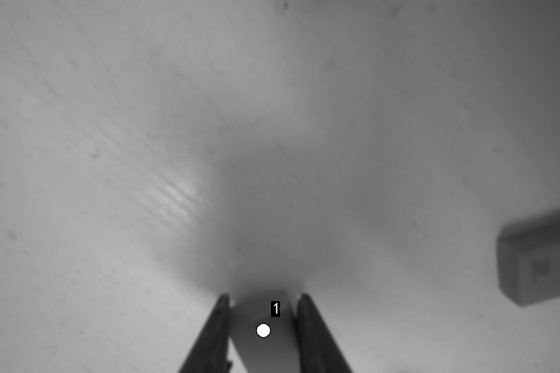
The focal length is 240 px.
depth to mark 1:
9 cm
